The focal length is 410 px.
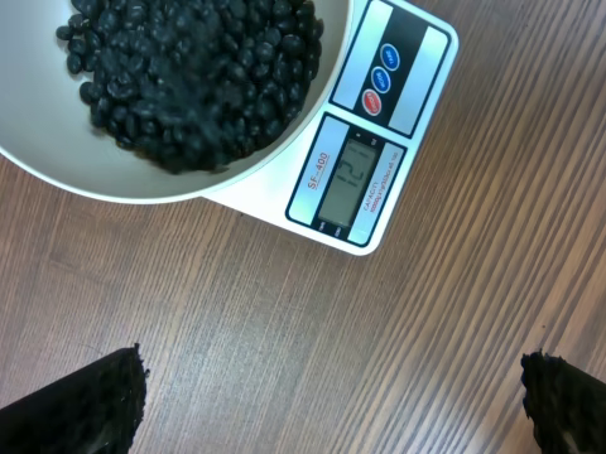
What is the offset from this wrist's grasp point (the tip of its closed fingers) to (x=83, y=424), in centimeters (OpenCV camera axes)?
(-4.9, 0.3, -1.5)

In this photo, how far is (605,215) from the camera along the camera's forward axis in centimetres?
26.2

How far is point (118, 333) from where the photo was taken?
28.5 centimetres

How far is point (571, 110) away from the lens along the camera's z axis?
255 mm

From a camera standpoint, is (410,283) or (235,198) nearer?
(235,198)

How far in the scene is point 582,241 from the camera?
10.40 inches

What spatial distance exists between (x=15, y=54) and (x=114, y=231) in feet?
0.37

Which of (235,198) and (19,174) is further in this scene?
(19,174)

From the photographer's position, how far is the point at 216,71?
0.21 m

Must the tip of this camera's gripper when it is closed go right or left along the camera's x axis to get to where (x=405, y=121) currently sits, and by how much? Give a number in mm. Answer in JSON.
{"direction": "right", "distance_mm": 55}

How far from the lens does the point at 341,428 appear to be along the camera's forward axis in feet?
0.94

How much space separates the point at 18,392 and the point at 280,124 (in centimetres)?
25.6

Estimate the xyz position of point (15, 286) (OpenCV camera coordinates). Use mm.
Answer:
(-186, 39, 285)

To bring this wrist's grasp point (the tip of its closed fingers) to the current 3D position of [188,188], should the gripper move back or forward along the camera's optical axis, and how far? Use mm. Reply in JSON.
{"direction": "forward", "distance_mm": 87}

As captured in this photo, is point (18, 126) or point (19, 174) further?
point (19, 174)

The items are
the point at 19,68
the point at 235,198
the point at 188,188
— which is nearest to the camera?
the point at 188,188

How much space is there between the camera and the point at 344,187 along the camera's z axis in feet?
0.82

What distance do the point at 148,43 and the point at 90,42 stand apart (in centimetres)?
3.2

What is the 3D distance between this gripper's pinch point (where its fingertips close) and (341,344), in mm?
191

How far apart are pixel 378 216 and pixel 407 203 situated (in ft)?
0.09

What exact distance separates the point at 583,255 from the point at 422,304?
118 mm

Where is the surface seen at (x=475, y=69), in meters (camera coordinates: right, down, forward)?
(0.112, -0.102, 0.256)

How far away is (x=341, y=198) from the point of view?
25.3 centimetres

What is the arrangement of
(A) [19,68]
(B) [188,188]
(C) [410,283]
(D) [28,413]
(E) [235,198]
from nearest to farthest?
(D) [28,413] < (B) [188,188] < (A) [19,68] < (E) [235,198] < (C) [410,283]

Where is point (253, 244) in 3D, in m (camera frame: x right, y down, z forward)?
(-0.032, 0.011, 0.275)

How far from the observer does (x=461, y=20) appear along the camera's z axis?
0.831 feet

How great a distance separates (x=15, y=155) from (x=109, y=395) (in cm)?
12.9
